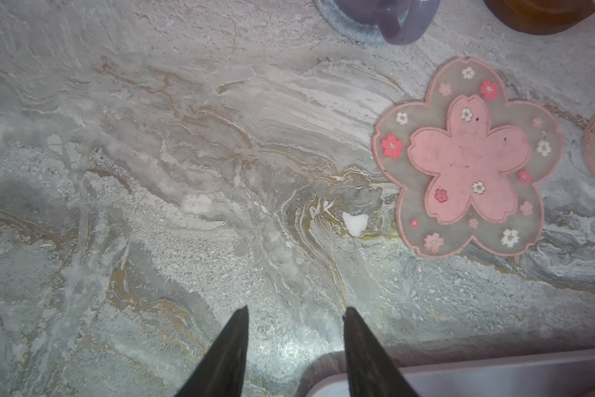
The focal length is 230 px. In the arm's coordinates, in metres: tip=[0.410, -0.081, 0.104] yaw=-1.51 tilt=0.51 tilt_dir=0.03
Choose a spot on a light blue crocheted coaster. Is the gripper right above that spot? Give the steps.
Light blue crocheted coaster: at (343, 25)
Going straight down, the gripper lands at: (291, 261)
Error right in the image ≈ 0.042 m
Error up in the image ≈ 0.178 m
Image right, in the arm's axes = (cos(yaw), sin(yaw)) = (cos(-1.51), sin(-1.51)) = (0.061, -0.998)
Image up, in the arm's axes = (-sin(yaw), cos(yaw)) = (0.998, 0.061)
Move = error right * image right + error up * image up = 0.042 * (0.061, -0.998) + 0.178 * (0.998, 0.061) = (0.180, -0.031) m
Target = tip + move = (0.410, -0.081) + (0.180, -0.031) = (0.590, -0.112) m
Length of the move = sqrt(0.180^2 + (-0.031)^2) = 0.183 m
Lined up (within 0.02 m)? 0.183 >= 0.02, so no
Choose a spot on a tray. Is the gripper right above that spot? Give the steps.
Tray: at (502, 375)
Going straight down, the gripper lands at: (291, 261)
Error right in the image ≈ 0.169 m
Error up in the image ≈ -0.085 m
Image right, in the arm's axes = (cos(yaw), sin(yaw)) = (cos(-1.51), sin(-1.51)) = (0.061, -0.998)
Image up, in the arm's axes = (-sin(yaw), cos(yaw)) = (0.998, 0.061)
Move = error right * image right + error up * image up = 0.169 * (0.061, -0.998) + (-0.085) * (0.998, 0.061) = (-0.075, -0.174) m
Target = tip + move = (0.410, -0.081) + (-0.075, -0.174) = (0.335, -0.255) m
Length of the move = sqrt((-0.075)^2 + (-0.174)^2) = 0.189 m
Lined up (within 0.02 m)? 0.189 >= 0.02, so no
